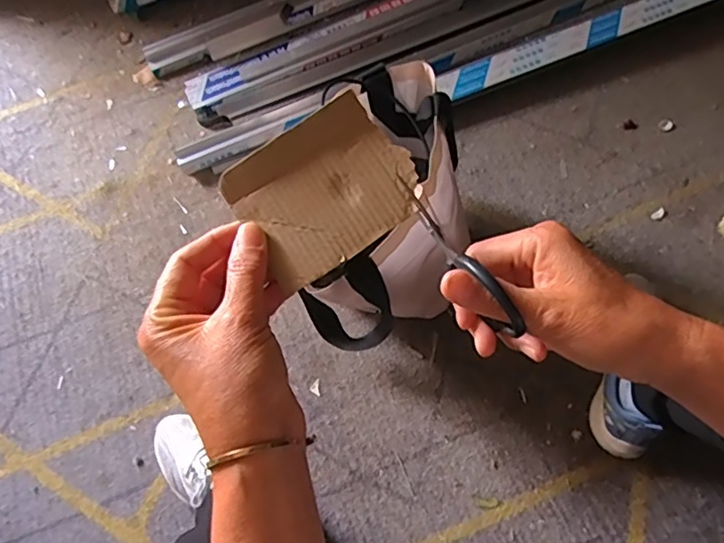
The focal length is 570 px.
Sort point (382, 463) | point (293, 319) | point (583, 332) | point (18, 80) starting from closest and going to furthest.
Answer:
point (583, 332), point (382, 463), point (293, 319), point (18, 80)

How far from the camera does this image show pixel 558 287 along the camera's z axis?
0.308 metres

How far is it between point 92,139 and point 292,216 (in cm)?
92.8

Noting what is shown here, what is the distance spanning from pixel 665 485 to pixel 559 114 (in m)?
0.658

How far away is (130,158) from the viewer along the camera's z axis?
1.073 metres

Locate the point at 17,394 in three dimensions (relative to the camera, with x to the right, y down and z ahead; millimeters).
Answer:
(-532, 190, 880)

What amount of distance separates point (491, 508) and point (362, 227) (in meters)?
0.593

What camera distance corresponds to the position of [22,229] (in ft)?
3.331

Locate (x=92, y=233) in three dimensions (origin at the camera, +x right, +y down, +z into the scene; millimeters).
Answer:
(-472, -66, 1001)

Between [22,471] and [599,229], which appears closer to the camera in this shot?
[22,471]

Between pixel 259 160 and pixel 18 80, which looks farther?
pixel 18 80

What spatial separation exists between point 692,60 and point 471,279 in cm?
109.3

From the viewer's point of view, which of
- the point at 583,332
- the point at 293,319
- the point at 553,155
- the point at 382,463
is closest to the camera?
the point at 583,332

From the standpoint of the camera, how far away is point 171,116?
1.116 m

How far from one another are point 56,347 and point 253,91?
22.96 inches

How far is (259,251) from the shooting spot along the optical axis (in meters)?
0.321

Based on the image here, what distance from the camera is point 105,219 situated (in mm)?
1015

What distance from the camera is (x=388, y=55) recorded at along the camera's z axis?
115.2 cm

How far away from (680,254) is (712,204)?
11.6 cm

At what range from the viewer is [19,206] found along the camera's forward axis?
3.397ft

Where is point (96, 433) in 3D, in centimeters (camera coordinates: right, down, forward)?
(-39.8, 24.3, 85.4)

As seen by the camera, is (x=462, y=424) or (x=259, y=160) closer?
(x=259, y=160)

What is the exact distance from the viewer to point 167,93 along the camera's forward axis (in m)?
1.143
